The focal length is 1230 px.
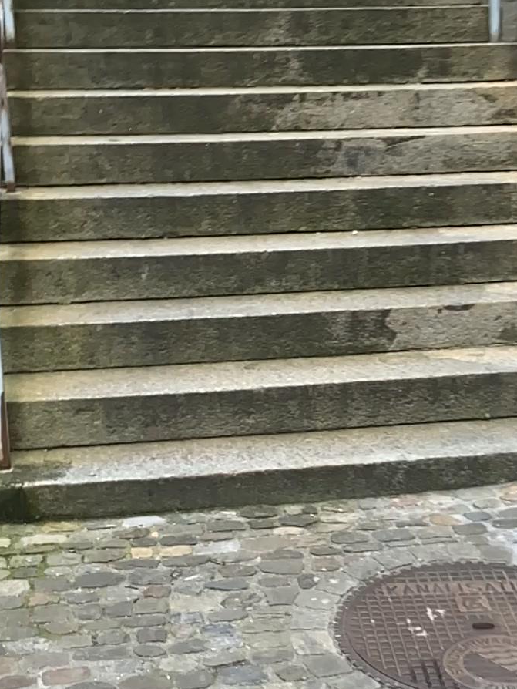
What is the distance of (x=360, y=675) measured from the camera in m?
2.79

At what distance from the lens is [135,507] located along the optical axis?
3.66 meters

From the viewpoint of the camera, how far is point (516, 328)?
442 cm

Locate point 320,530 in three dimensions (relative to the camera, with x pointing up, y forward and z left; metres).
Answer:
(-0.54, 3.54, -0.18)

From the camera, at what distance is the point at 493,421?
157 inches

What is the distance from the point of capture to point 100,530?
139 inches

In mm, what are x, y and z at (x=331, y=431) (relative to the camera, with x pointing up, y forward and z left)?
(-282, 3923, -236)

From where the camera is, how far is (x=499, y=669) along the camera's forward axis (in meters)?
2.79

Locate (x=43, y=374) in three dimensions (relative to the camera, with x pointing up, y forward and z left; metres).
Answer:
(-0.10, 4.12, 0.72)

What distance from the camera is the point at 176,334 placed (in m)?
4.30

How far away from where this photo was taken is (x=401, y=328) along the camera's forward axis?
14.4ft

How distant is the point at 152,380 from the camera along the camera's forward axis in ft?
13.5
